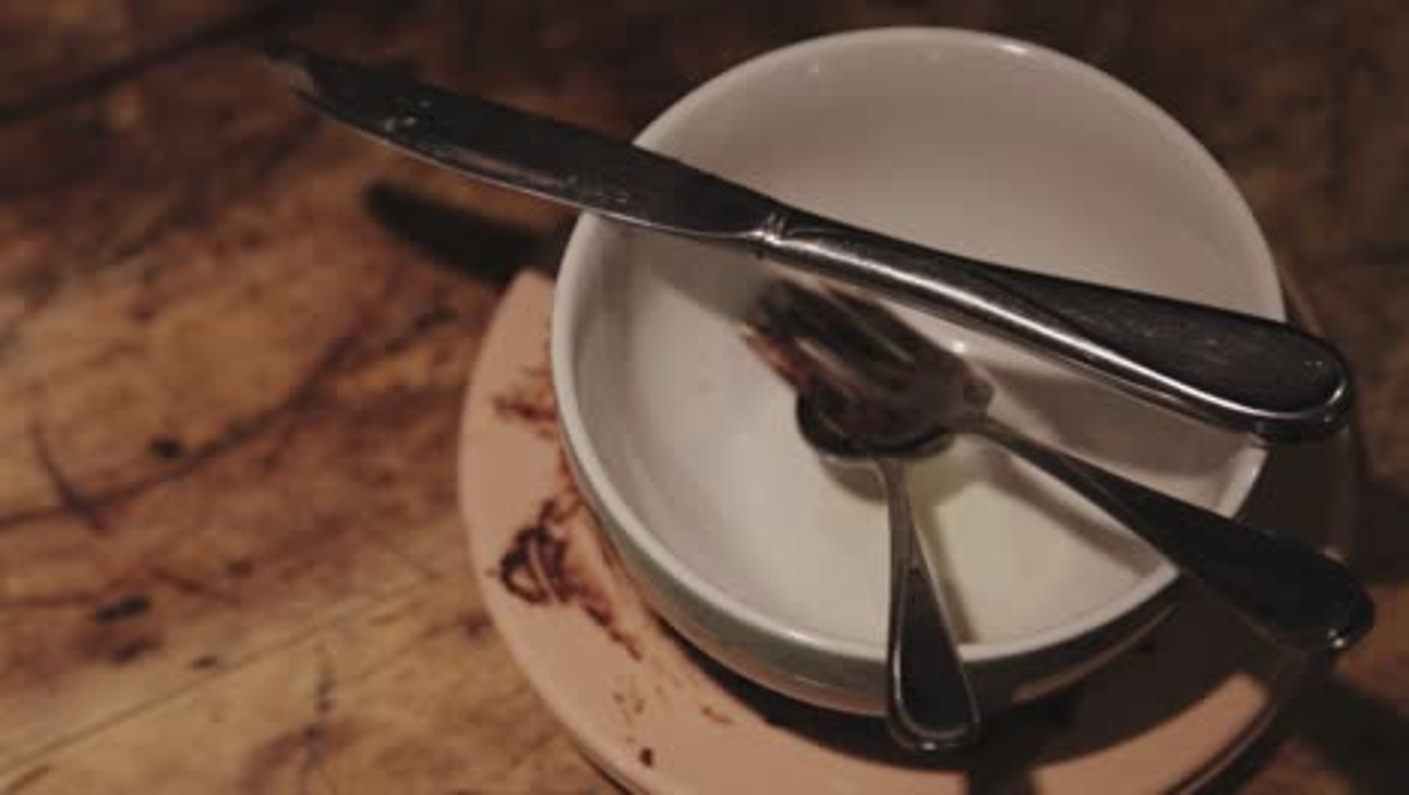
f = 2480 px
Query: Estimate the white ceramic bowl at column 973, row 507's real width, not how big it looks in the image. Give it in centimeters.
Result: 15.1 centimeters
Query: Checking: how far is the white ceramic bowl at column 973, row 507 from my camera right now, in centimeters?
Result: The white ceramic bowl at column 973, row 507 sits about 54.0 centimeters away.
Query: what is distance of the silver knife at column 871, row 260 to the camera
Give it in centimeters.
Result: About 49.2 centimeters.
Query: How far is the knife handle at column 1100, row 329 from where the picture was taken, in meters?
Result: It's 0.467 meters away.
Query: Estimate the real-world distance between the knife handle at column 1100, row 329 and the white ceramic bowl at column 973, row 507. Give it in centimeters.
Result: My estimate is 8.3 centimeters.
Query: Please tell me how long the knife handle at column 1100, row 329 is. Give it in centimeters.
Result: It comes to about 11.3 centimeters.
